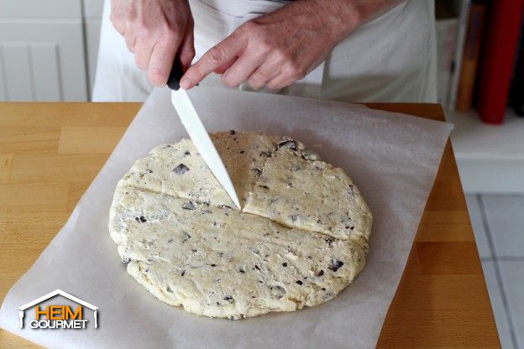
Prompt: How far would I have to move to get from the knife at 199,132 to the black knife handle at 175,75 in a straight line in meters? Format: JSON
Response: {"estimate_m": 0.07}

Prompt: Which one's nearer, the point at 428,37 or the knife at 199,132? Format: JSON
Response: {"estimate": "knife at 199,132"}

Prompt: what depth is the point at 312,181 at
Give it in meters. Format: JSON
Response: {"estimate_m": 1.22}

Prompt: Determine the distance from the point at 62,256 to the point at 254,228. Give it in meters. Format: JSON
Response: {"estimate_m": 0.19}

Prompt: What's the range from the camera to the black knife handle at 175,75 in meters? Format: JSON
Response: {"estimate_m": 1.22}

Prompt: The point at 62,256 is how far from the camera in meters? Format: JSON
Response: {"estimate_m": 1.14}

